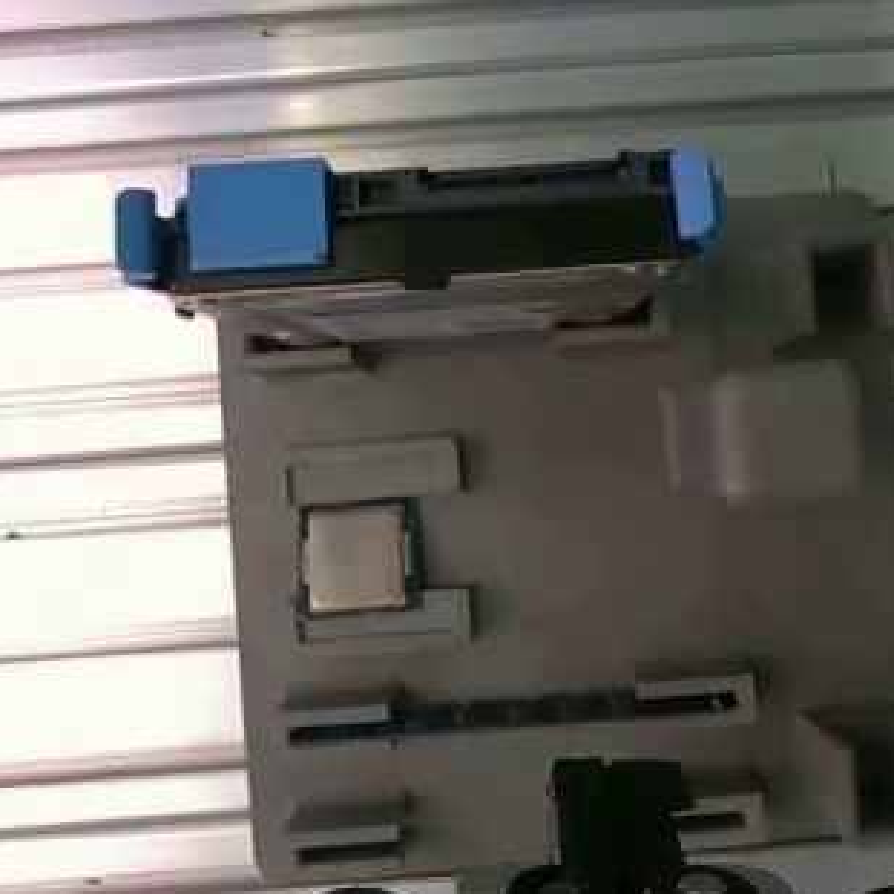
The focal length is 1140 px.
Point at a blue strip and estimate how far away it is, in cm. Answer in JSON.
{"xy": [260, 217], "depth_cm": 21.6}
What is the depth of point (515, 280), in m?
0.230
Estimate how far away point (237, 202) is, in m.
0.216
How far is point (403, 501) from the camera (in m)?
0.362
